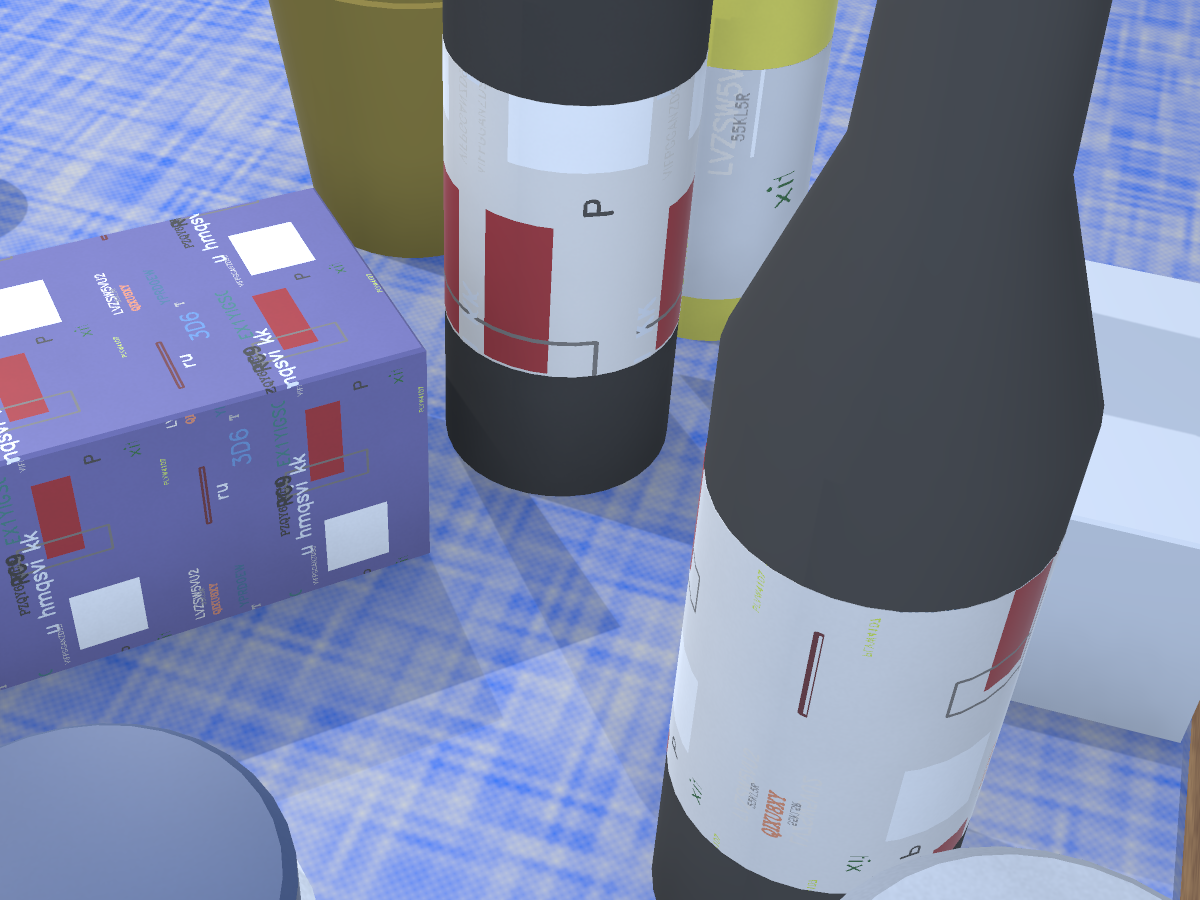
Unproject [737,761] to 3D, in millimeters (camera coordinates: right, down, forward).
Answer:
(24, 54, 297)

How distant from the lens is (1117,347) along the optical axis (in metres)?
0.40

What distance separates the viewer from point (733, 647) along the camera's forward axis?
28.2 centimetres

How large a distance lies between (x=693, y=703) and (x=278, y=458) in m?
0.12

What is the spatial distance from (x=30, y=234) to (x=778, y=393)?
33.4 centimetres

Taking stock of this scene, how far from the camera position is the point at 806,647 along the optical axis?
0.885 ft

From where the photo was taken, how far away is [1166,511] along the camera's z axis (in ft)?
1.18

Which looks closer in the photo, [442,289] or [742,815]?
[742,815]

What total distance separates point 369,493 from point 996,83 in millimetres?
218

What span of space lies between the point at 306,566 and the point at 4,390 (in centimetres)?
8.2

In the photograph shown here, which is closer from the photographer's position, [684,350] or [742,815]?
[742,815]

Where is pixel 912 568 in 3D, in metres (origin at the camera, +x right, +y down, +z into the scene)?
(0.046, 0.018, 0.253)

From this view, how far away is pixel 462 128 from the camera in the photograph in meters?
0.38

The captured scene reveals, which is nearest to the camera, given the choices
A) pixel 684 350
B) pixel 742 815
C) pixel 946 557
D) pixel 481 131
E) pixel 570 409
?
pixel 946 557

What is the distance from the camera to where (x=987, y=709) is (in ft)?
0.94

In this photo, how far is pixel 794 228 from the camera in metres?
0.25

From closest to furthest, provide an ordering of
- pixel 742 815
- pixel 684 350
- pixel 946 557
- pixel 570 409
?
pixel 946 557, pixel 742 815, pixel 570 409, pixel 684 350

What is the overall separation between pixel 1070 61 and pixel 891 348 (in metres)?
0.04

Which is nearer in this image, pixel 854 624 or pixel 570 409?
pixel 854 624

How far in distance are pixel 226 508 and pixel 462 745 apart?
7.5cm

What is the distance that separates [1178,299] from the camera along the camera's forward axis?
1.368 feet

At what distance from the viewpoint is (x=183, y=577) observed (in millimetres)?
388

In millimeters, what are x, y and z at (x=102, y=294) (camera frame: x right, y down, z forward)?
(-113, -35, 387)
